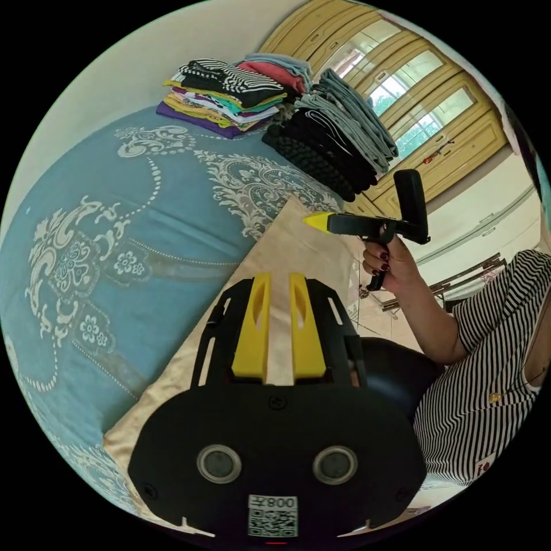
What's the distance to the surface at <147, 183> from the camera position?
28.4 centimeters

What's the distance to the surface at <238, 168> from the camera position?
44.2 centimeters

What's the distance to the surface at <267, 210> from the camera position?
42.6 centimeters

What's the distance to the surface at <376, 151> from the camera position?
47.3 centimeters

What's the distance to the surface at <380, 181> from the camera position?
129.2 centimeters

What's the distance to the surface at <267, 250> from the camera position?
36.5 centimeters

